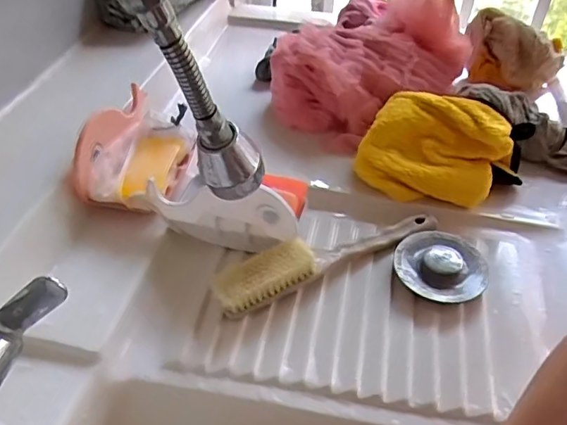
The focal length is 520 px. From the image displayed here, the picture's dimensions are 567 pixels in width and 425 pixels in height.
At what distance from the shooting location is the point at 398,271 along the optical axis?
470mm

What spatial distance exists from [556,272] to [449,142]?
0.16 meters

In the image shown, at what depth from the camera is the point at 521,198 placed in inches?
21.87

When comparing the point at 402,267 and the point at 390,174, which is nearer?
the point at 402,267

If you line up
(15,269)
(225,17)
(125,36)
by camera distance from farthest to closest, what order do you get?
(225,17) → (125,36) → (15,269)

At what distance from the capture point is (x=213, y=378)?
1.375ft

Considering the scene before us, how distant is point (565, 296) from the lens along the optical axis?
18.33 inches

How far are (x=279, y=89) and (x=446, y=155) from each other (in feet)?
0.72

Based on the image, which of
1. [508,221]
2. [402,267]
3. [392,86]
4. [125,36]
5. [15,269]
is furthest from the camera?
[125,36]

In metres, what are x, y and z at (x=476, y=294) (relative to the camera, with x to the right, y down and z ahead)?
(0.167, 0.071, 0.449)

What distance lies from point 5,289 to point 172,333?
5.32 inches

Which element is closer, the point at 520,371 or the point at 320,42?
the point at 520,371

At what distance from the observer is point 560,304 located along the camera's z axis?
0.46 metres

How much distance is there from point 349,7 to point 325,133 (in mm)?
244

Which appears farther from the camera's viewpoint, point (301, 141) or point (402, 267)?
point (301, 141)

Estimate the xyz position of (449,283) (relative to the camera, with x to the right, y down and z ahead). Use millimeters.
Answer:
(146, 63, 455)

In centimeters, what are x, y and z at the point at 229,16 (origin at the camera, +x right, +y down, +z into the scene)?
(-9.2, -33.1, 87.5)

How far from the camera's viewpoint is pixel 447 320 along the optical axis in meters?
0.45

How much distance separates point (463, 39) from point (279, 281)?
0.40 meters

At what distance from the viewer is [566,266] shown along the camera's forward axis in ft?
1.61

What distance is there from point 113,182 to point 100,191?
0.01 meters

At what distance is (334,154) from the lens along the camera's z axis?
0.63 meters

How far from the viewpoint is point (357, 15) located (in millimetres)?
762
